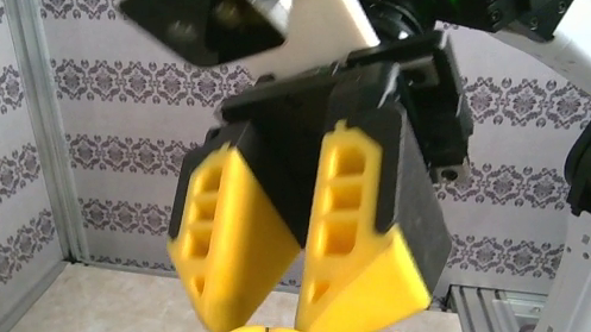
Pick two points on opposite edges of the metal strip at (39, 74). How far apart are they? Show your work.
True span ≈ 4.7 cm
Opposite edges: (23, 78), (52, 72)
Apparent span = sqrt((52 - 23)^2 + (78 - 72)^2) = 30 px
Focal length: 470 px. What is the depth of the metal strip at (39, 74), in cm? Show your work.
Depth = focal length * true span / apparent span = 470 * 4.7 / 30 = 73.6 cm
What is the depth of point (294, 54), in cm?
18.0
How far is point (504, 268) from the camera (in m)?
0.790
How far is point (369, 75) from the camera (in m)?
0.147
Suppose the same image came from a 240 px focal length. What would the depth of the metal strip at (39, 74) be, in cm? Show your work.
Depth = focal length * true span / apparent span = 240 * 4.7 / 30 = 37.6 cm
